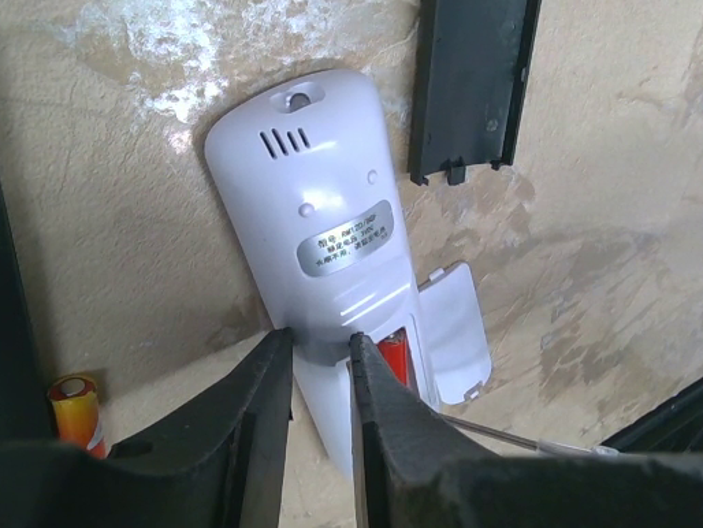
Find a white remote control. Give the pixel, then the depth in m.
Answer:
[313,197], 0.122 m

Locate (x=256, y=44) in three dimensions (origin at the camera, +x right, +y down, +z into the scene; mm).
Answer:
(-22, -50, 119)

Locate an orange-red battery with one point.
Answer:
[391, 359]

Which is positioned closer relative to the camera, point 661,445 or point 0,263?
point 0,263

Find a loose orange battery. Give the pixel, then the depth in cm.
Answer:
(77,409), 12.5 cm

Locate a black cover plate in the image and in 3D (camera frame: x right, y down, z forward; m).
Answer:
(476, 74), at (0.036, -0.054, 0.152)

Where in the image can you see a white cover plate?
(457, 334)

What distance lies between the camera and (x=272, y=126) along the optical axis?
0.115m

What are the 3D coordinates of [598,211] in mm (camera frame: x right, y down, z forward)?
(106, -23, 227)

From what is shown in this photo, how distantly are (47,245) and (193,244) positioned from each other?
0.106 feet

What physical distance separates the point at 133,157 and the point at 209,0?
0.037m

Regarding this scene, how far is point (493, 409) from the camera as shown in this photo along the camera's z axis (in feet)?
0.835

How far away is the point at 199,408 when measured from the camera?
0.092m

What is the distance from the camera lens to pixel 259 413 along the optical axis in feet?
0.325

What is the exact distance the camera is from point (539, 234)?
0.692ft

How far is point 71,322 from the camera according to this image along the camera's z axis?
125 mm

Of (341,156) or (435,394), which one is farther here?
(435,394)

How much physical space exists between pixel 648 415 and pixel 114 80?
1.335 feet

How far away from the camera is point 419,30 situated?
0.140 metres

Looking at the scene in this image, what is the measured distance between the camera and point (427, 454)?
7.1cm

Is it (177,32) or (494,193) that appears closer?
(177,32)

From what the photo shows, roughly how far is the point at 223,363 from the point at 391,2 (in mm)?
108
